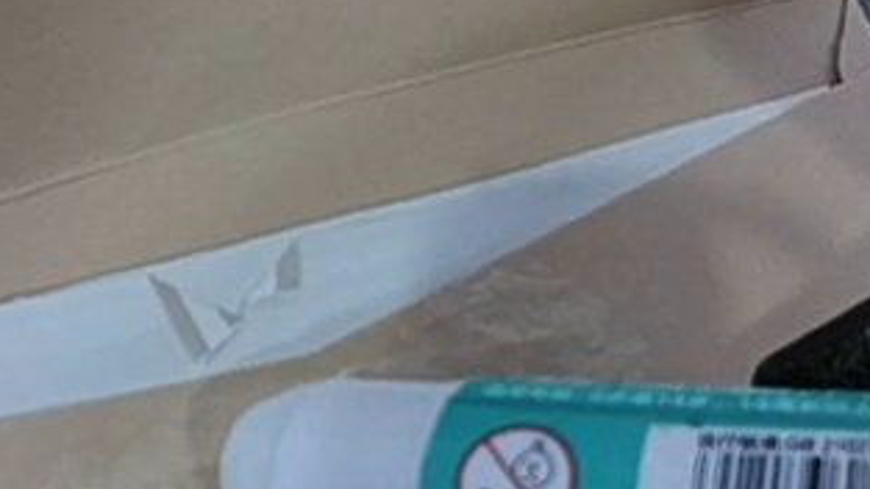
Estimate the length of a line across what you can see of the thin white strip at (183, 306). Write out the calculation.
Physical size ≈ 1.3 cm
Edges: (172, 260), (202, 376)
Size in pixels = √((202 − 172)² + (376 − 260)²) = 120 px
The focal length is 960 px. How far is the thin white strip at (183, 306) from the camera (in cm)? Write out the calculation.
Depth = focal length × physical size / size in pixels = 960 × 1.3 / 120 = 10.4 cm
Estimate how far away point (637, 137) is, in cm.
12.3
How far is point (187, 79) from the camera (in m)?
0.105
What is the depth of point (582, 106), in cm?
12.2
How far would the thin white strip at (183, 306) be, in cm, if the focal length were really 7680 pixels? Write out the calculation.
Depth = focal length × physical size / size in pixels = 7680 × 1.3 / 120 = 83.2 cm
